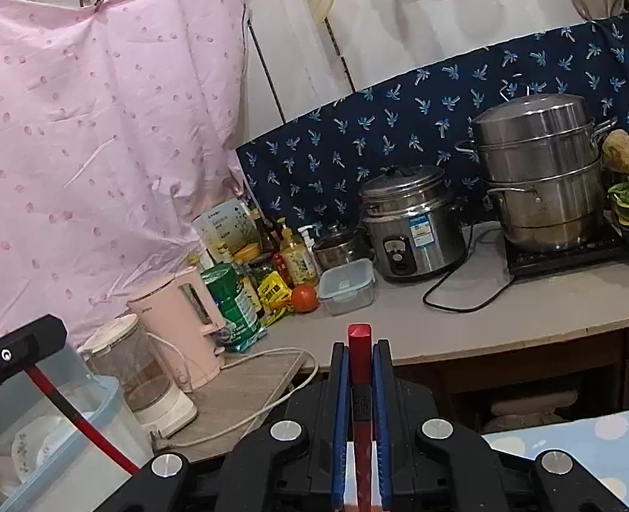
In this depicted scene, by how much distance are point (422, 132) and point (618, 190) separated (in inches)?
24.06

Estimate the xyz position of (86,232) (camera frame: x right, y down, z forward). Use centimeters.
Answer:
(-54.8, -5.7, 80.6)

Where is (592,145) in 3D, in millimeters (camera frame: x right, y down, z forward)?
(570, -236, 628)

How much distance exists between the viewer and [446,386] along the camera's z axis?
0.810 metres

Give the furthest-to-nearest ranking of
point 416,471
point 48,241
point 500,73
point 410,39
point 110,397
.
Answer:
point 410,39, point 500,73, point 48,241, point 110,397, point 416,471

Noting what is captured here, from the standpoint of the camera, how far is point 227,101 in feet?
4.152

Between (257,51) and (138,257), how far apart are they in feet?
2.851

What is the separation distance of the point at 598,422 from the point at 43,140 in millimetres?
1185

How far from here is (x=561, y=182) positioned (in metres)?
0.652

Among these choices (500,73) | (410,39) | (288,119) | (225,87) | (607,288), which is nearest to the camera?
(607,288)

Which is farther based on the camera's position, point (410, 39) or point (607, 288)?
point (410, 39)

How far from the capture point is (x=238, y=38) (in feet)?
4.087

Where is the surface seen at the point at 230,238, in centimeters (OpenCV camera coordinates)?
(-28.4, -5.8, 127.9)

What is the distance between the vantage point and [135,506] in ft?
0.166

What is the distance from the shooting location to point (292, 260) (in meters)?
1.203

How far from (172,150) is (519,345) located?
107.4 cm

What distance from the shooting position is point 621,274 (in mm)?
610

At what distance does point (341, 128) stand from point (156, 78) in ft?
2.025

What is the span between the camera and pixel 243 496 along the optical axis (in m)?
0.054

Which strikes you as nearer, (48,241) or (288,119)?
(48,241)

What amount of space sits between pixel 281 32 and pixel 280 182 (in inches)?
22.16

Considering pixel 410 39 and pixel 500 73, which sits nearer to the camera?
pixel 500 73

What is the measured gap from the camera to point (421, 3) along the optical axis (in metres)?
1.015
